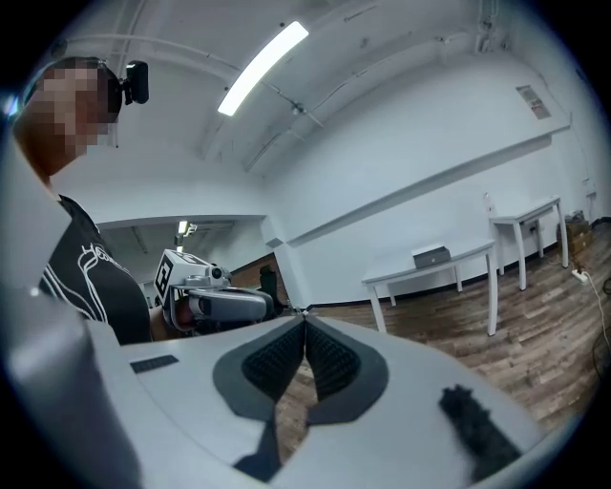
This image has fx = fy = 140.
How far do you reckon the point at (x=410, y=330) is from the point at (x=248, y=182) in m? Number only.
=> 3.37
What distance separates the point at (x=376, y=205) from the camera in m? Number only.
=> 1.86
depth of the point at (x=260, y=336)
Answer in m. Number only.
=> 0.08
